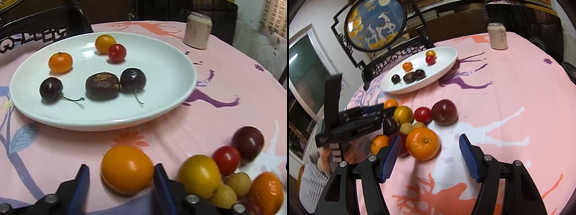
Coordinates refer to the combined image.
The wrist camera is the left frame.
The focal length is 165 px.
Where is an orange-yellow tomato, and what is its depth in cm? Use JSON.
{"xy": [127, 169], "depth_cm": 10.8}
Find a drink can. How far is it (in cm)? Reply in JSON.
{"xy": [197, 34], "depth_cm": 32.2}
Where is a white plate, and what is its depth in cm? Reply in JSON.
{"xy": [162, 111], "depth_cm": 13.7}
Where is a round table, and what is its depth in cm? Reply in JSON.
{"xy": [240, 84], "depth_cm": 24.4}
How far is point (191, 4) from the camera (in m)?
1.497
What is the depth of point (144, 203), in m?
0.119
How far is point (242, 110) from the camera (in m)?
0.197
